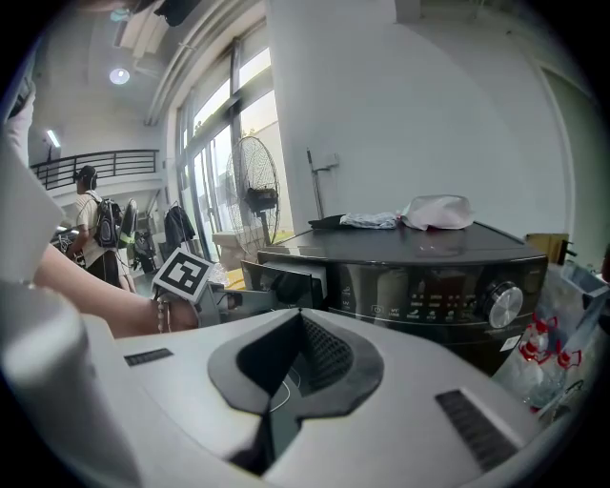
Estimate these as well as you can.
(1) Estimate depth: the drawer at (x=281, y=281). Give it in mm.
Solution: 240 millimetres
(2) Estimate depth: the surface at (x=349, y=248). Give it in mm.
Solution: 268 millimetres
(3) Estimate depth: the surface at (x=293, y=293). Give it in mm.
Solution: 226 millimetres
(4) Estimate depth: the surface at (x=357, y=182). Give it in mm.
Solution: 835 millimetres
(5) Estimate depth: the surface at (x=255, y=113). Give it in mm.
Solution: 1451 millimetres
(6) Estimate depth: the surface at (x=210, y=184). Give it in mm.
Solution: 2177 millimetres
